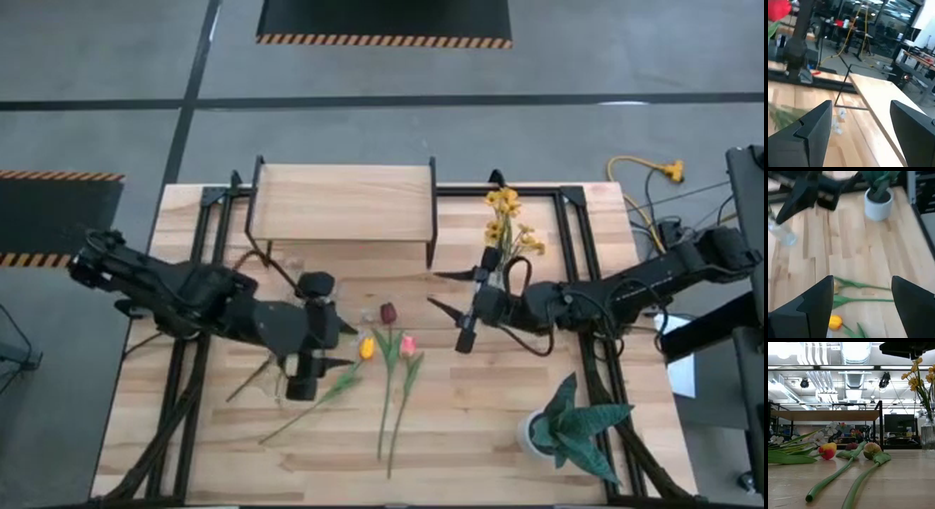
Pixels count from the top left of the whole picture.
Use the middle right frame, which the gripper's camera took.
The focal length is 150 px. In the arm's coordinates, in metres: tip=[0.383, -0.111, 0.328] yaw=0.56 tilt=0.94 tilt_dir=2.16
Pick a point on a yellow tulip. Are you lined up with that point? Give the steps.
Yellow tulip: pixel (835, 321)
Going straight down, the gripper lands at: (859, 334)
Offset right in the image ≈ -0.063 m
Offset up in the image ≈ 0.028 m
Image right, in the arm's axes = (cos(yaw), sin(yaw)) = (cos(0.56), sin(0.56)) = (0.847, 0.531)
Image up, in the arm's axes = (-sin(yaw), cos(yaw)) = (-0.531, 0.847)
Move = offset right · image right + offset up · image up = -0.063 · (0.847, 0.531) + 0.028 · (-0.531, 0.847) = (-0.068, -0.010) m
Goal = tip + move = (0.383, -0.111) + (-0.068, -0.010) = (0.315, -0.121) m
Distance to move = √((-0.068)² + (-0.010)²) = 0.069 m
Lined up (within 0.02 m)? 0.069 ≥ 0.02, so no
